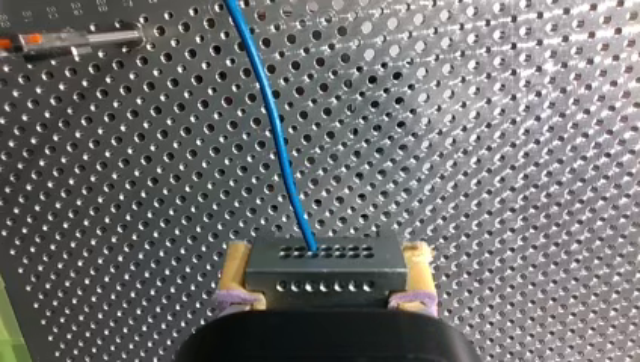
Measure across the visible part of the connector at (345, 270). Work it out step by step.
True size ≈ 4.0 cm
Opposite edges: (243, 276), (404, 267)
Apparent size = √((404 − 243)² + (276 − 267)²) = 161 px
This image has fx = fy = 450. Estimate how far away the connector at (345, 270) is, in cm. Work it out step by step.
Distance from the camera = focal length × true size / apparent size = 450 × 4.0 / 161 = 11.2 cm
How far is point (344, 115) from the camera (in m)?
0.377
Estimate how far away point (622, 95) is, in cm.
37.1
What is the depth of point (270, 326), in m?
0.084
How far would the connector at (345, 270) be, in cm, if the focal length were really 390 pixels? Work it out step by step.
Distance from the camera = focal length × true size / apparent size = 390 × 4.0 / 161 = 9.7 cm
